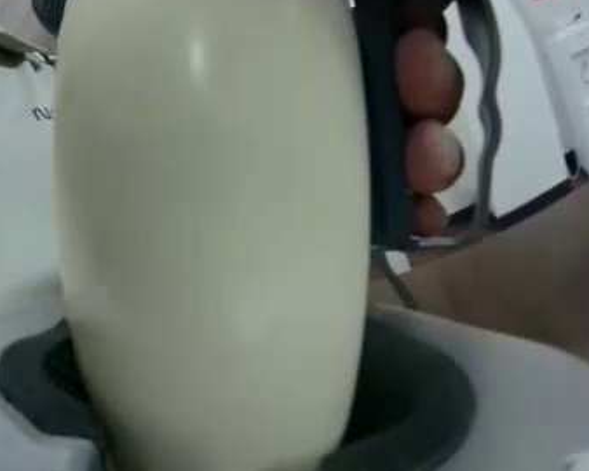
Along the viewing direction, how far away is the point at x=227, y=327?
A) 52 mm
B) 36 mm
A
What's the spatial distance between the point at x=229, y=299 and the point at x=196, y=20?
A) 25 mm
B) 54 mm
B
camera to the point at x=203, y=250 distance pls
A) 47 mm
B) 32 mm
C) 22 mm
A
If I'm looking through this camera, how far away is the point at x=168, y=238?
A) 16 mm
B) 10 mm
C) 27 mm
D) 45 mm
D
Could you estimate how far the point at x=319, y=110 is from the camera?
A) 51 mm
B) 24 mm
A
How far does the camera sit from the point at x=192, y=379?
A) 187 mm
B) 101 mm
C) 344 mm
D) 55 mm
D
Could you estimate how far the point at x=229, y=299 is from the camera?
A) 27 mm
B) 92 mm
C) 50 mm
C
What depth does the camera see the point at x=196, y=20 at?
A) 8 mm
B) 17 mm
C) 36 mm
C
